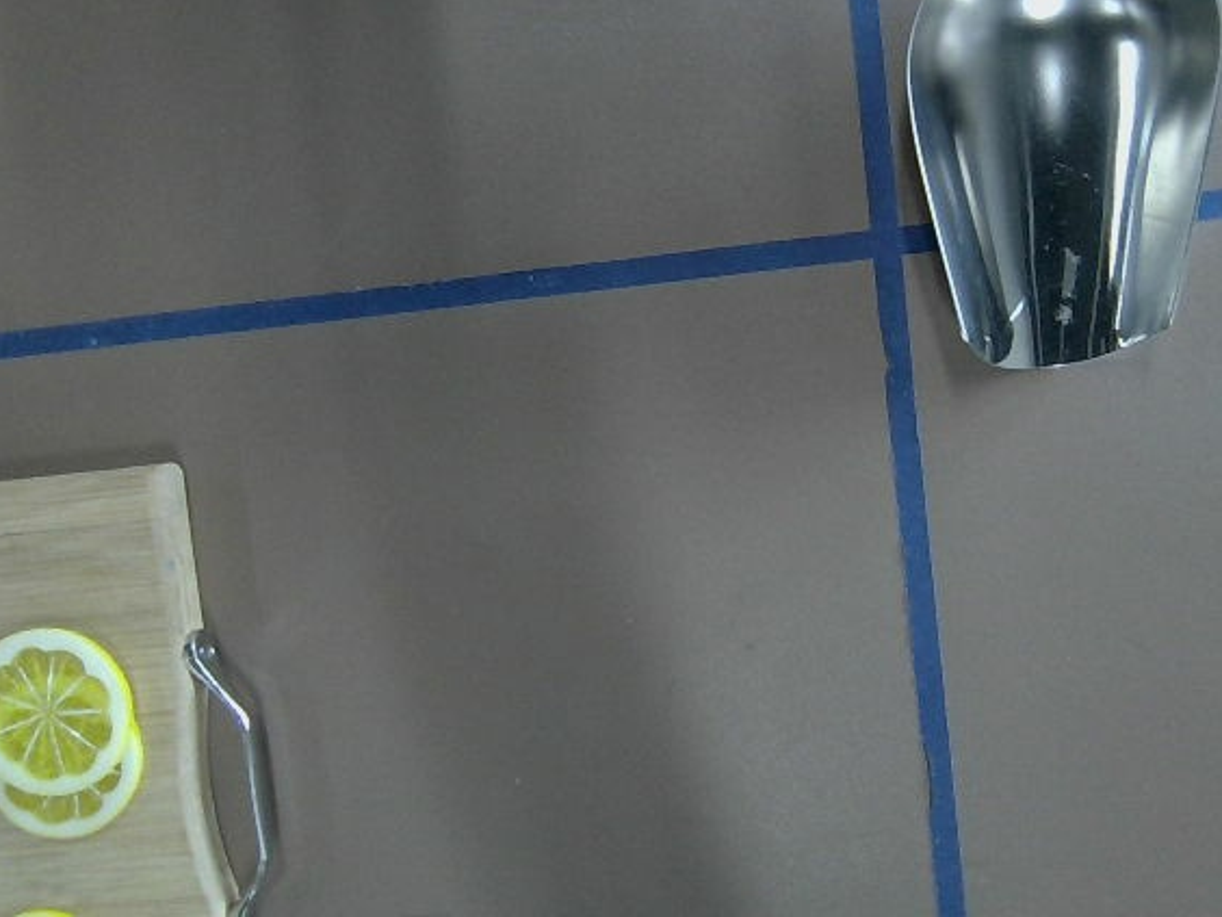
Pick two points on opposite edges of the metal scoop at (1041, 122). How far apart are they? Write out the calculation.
True size ≈ 9.4 cm
Opposite edges: (913, 122), (1210, 122)
Size in the image = 1210 − 913 = 297 px
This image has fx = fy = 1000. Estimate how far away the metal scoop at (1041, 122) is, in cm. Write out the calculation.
Distance from the camera = focal length × true size ÷ size in the image = 1000 × 9.4 ÷ 297 = 31.6 cm
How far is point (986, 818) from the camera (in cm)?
36.0
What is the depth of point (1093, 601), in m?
0.355
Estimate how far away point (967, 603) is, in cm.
35.7
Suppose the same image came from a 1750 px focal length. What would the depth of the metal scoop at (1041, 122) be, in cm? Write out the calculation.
Distance from the camera = focal length × true size ÷ size in the image = 1750 × 9.4 ÷ 297 = 55.4 cm
